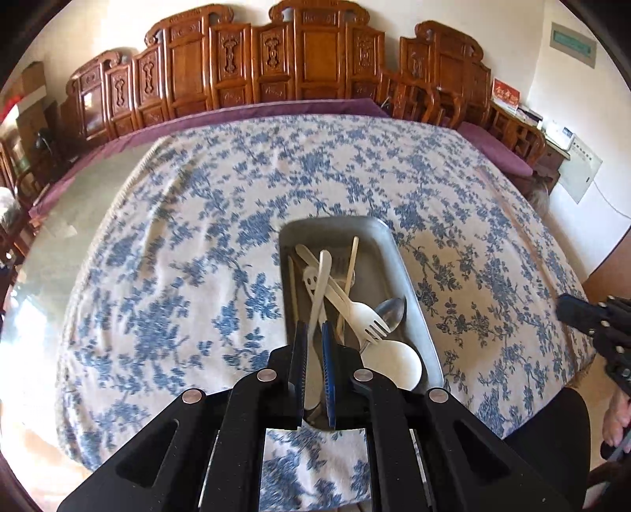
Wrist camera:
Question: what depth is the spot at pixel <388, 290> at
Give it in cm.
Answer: 27.0 centimetres from the camera.

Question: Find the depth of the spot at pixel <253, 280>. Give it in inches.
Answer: That's 10.9 inches.

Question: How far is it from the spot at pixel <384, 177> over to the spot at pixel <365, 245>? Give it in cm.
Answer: Roughly 18.9 centimetres in a straight line.

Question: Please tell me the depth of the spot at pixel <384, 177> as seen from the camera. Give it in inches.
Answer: 16.1 inches.

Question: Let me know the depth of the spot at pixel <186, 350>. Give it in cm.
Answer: Its depth is about 22.1 centimetres.

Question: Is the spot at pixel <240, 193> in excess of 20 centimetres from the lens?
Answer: Yep

